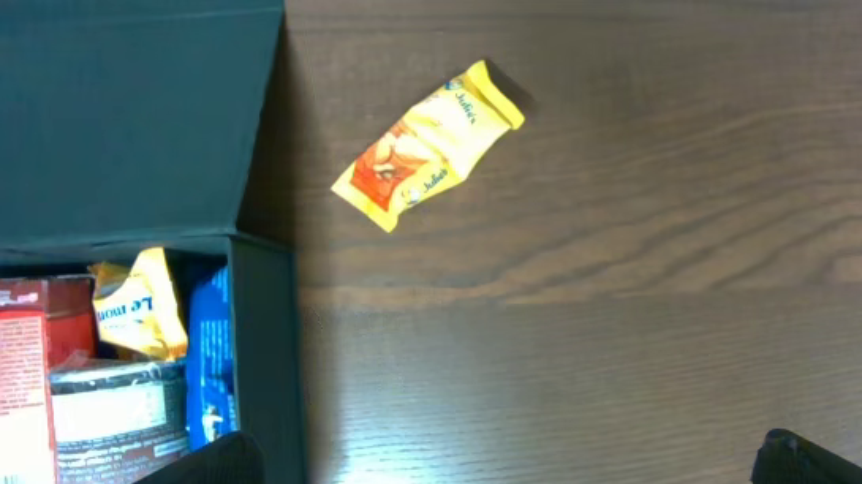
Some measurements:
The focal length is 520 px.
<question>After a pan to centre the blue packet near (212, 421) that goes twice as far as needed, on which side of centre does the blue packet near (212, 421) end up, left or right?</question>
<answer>right</answer>
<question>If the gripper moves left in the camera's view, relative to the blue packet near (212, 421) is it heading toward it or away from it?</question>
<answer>toward it</answer>
